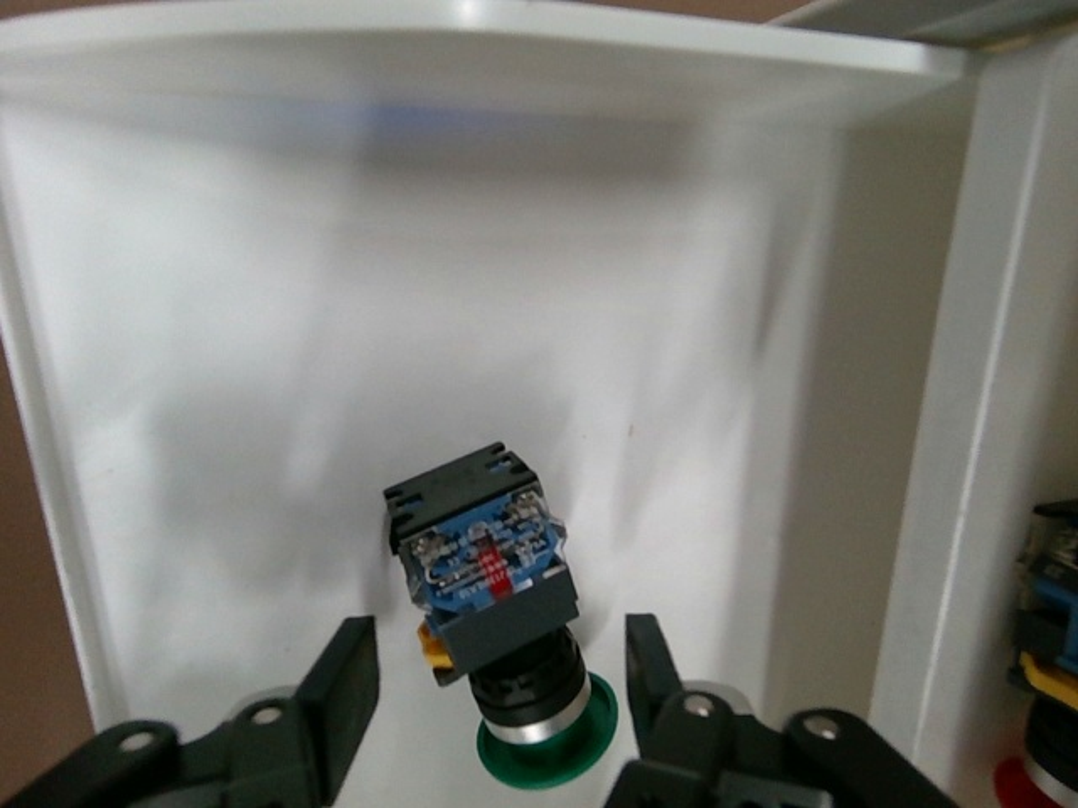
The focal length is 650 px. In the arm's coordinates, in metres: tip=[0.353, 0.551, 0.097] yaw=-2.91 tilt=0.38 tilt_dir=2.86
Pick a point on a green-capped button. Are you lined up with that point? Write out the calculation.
Green-capped button: at (501, 625)
Spot straight below the gripper: (500, 643)
Error right in the image: about -0.003 m
Error up in the image: about 0.013 m
Image right, in the arm's axes = (cos(yaw), sin(yaw)) = (cos(-2.91), sin(-2.91)) = (-0.973, -0.230)
Image up, in the arm's axes = (-sin(yaw), cos(yaw)) = (0.230, -0.973)
Move = error right * image right + error up * image up = -0.003 * (-0.973, -0.230) + 0.013 * (0.230, -0.973) = (0.006, -0.012) m
Goal = tip + move = (0.353, 0.551) + (0.006, -0.012) = (0.359, 0.539) m
Length of the move = sqrt(0.006^2 + (-0.012)^2) = 0.013 m
Lined up (within 0.02 m)? 0.013 < 0.02, so yes
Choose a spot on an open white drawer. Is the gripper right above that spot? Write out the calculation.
Open white drawer: at (219, 337)
Spot straight below the gripper: (500, 643)
Error right in the image: about -0.055 m
Error up in the image: about 0.079 m
Image right, in the arm's axes = (cos(yaw), sin(yaw)) = (cos(-2.91), sin(-2.91)) = (-0.973, -0.230)
Image up, in the arm's axes = (-sin(yaw), cos(yaw)) = (0.230, -0.973)
Move = error right * image right + error up * image up = -0.055 * (-0.973, -0.230) + 0.079 * (0.230, -0.973) = (0.072, -0.064) m
Goal = tip + move = (0.353, 0.551) + (0.072, -0.064) = (0.425, 0.487) m
Length of the move = sqrt(0.072^2 + (-0.064)^2) = 0.096 m
Lined up (within 0.02 m)? 0.096 >= 0.02, so no
